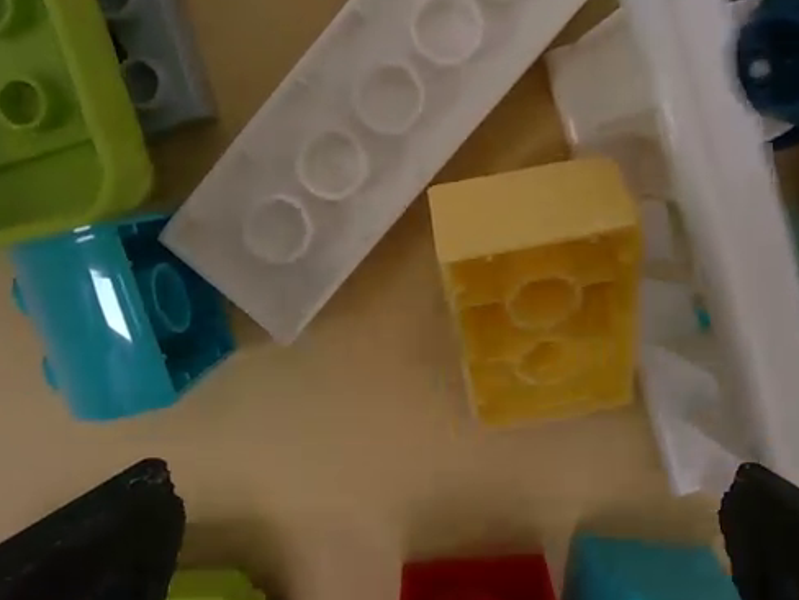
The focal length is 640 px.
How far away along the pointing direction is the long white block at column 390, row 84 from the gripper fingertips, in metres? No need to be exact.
Roughly 0.05 metres.
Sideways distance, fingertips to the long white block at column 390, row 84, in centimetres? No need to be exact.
Left: 1 centimetre.
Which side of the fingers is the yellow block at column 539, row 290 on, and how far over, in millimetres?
Right: 15 millimetres.
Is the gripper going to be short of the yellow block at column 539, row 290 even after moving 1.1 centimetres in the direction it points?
Yes.
